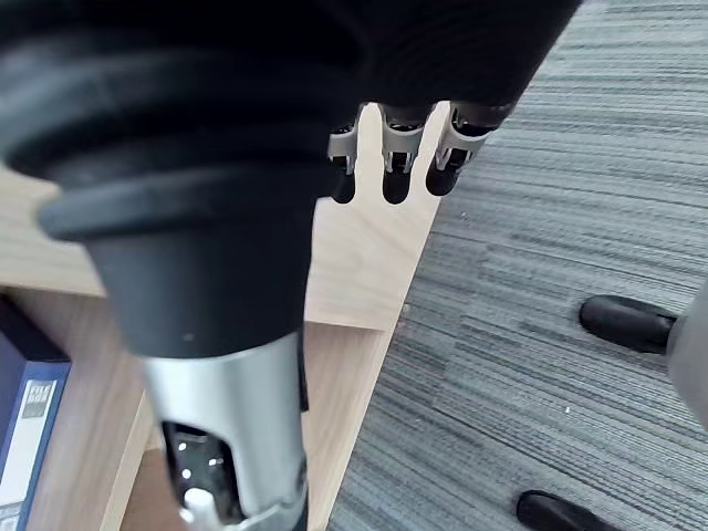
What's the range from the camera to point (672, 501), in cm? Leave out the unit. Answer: 43.1
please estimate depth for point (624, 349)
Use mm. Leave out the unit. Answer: 491
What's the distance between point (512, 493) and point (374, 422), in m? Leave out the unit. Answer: 0.251
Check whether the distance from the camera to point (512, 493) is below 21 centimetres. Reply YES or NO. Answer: NO
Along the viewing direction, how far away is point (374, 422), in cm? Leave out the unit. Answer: 65.1
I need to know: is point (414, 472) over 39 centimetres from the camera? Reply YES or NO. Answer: YES
